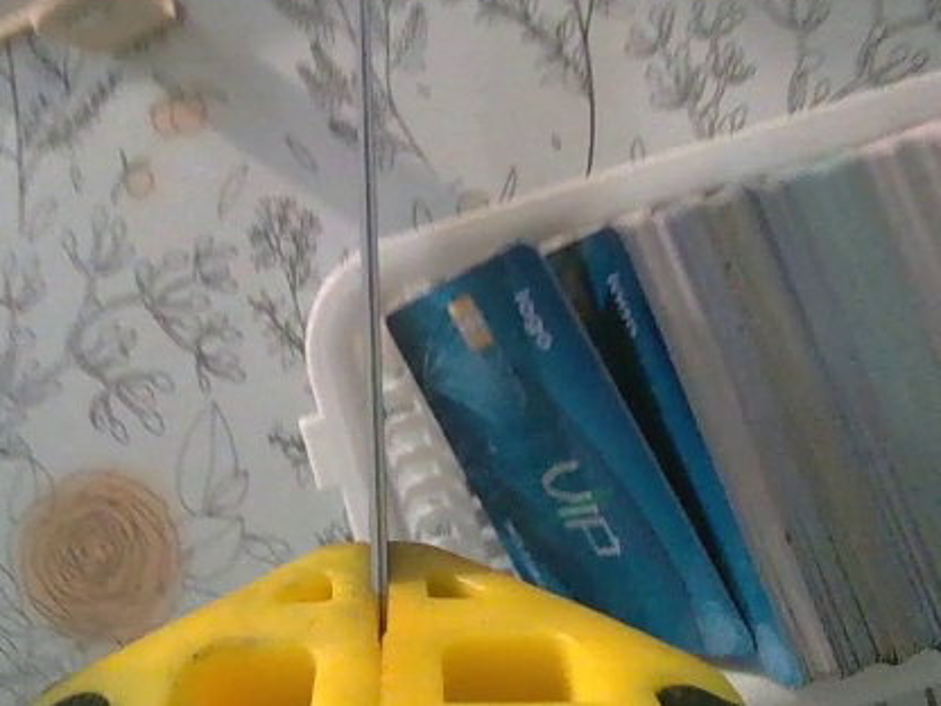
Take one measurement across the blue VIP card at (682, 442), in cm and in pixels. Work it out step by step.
Actual size: about 8.2 cm
Edges: (582, 241), (802, 682)
Size in the image = sqrt((802 - 582)^2 + (682 - 241)^2) = 493 px
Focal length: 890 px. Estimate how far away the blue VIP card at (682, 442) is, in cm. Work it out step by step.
Depth = focal length * actual size / size in the image = 890 * 8.2 / 493 = 14.8 cm
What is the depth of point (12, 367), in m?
0.213
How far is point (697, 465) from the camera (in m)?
0.152
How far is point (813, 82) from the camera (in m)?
0.212
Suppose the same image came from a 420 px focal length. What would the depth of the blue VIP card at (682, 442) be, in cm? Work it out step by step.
Depth = focal length * actual size / size in the image = 420 * 8.2 / 493 = 7.0 cm
